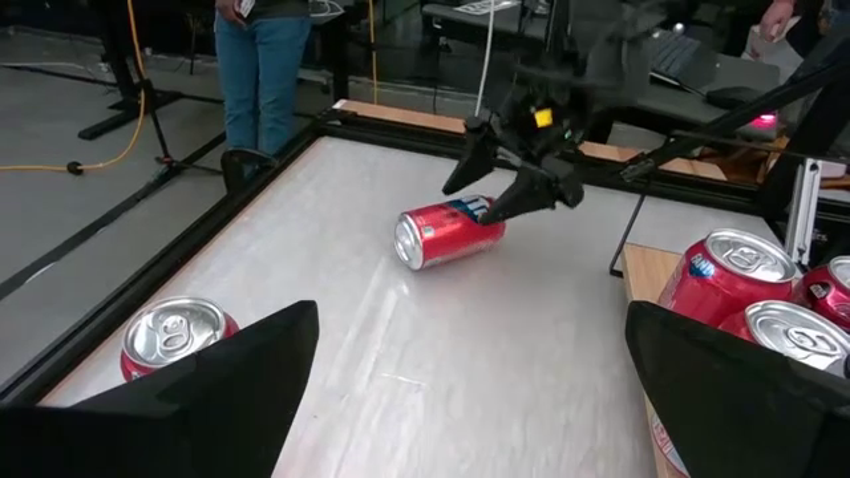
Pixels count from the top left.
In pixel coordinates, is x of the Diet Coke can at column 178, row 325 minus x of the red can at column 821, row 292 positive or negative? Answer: negative
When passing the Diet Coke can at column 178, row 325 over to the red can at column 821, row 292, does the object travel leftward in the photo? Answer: no
